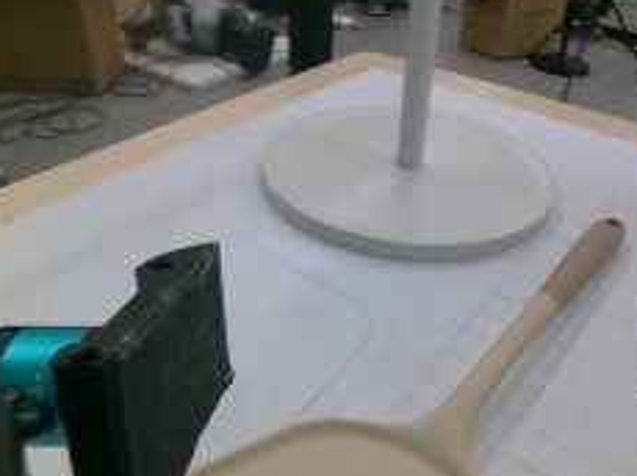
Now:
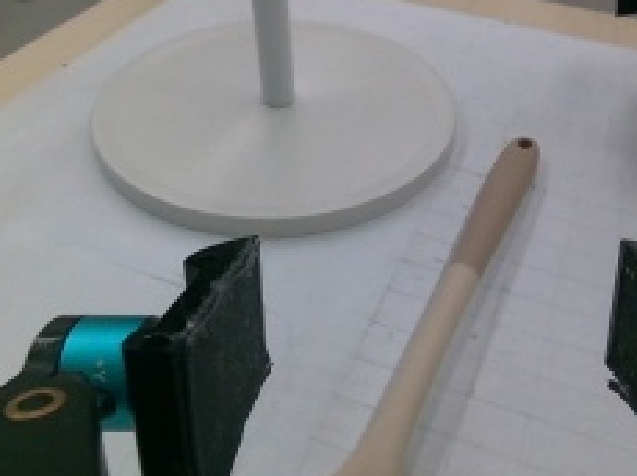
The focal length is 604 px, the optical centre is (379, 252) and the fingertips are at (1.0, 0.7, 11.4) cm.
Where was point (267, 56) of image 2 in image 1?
[406, 131]
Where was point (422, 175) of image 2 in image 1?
[520, 232]
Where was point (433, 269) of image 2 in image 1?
[519, 302]
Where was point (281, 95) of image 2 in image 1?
[412, 159]
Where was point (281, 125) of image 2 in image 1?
[409, 181]
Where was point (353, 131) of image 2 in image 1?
[467, 193]
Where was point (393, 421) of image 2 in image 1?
[470, 395]
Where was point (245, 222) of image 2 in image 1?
[371, 242]
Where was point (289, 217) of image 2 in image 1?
[407, 243]
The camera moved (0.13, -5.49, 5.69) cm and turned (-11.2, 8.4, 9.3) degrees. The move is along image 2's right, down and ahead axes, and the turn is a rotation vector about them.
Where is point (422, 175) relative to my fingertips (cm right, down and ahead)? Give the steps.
Same point in image 1: (520, 232)
Lens distortion: small
Without the rotation = (520, 232) rotated by (11.2, -8.4, -9.3) degrees = (417, 98)
Parallax in y = 98 - 175 = -77 px
Pixels from centre = 98 - 252 = -154 px
Depth = (focal length × move down - pixels from centre × move ahead) / parallax = (604 × (-5.49) - (-154) × 5.69) / (-77) = (-3315.96 - (-876.26)) / (-77) = -2439.7 / (-77) = 31.7 cm
Right of the camera = (x - centre x) × depth / focal length = (422 - 379) × 31.7 / 604 = 2.3 cm
Down from the camera = (y - centre y) × depth / focal length = (175 - 252) × 31.7 / 604 = -4.0 cm
From the fingertips = (right, down, depth) - fingertips = (2.3, -4.0, 31.7) - (1.0, 0.7, 11.4) = (1.3, -4.7, 20.3) cm
Would closing now pinch that exact spot? no
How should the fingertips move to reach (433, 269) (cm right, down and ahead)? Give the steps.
Same point in image 1: (519, 302)
Lens distortion: small
Without the rotation = (519, 302) rotated by (11.2, -8.4, -9.3) degrees = (425, 168)
Parallax in y = 168 - 269 = -101 px
Pixels from centre = 168 - 252 = -84 px
Depth = (focal length × move down - pixels from centre × move ahead) / parallax = (604 × (-5.49) - (-84) × 5.69) / (-101) = (-3315.96 - (-477.96)) / (-101) = -2838 / (-101) = 28.1 cm
Right of the camera = (x - centre x) × depth / focal length = (433 - 379) × 28.1 / 604 = 2.5 cm
Down from the camera = (y - centre y) × depth / focal length = (269 - 252) × 28.1 / 604 = 0.8 cm
From the fingertips = (right, down, depth) - fingertips = (2.5, 0.8, 28.1) - (1.0, 0.7, 11.4) = (1.5, 0.1, 16.7) cm
Would closing now pinch that exact spot? no
